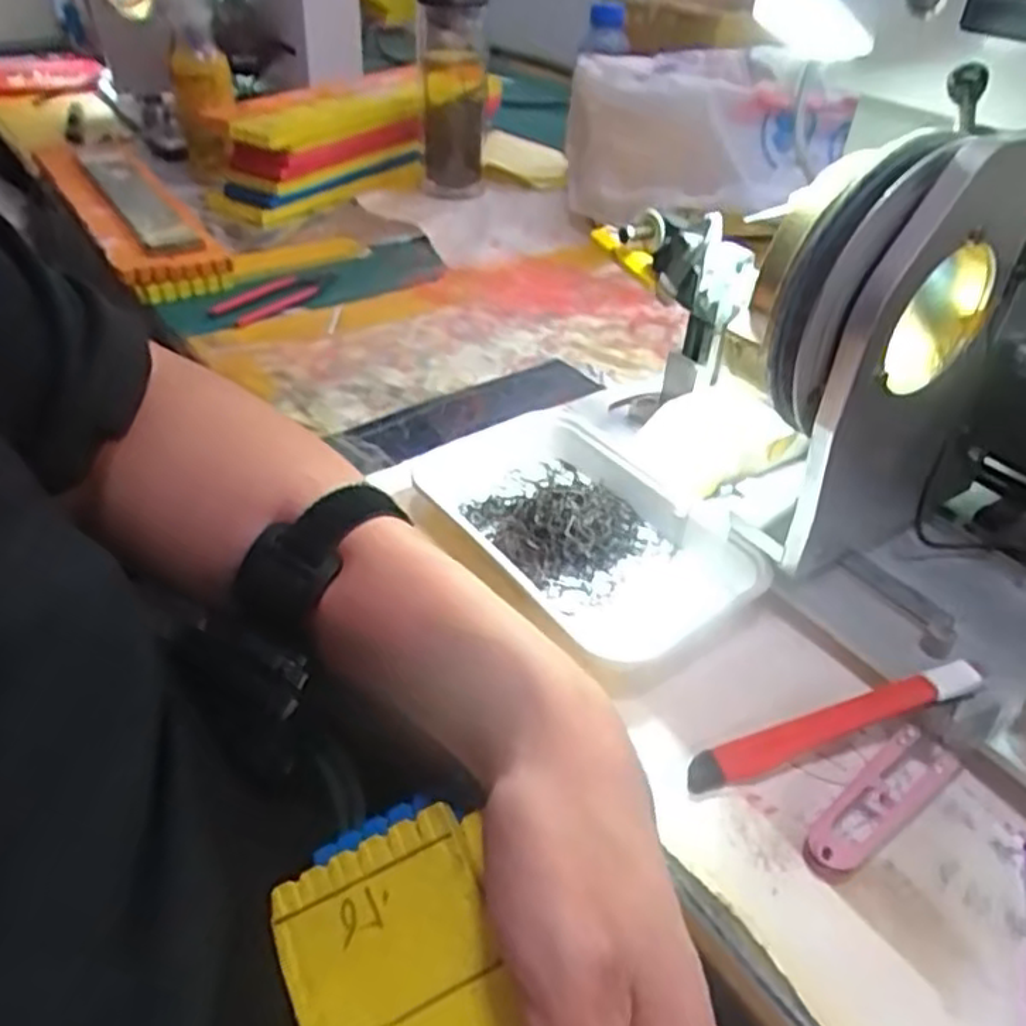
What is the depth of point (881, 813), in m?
0.29
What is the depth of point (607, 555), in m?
0.39
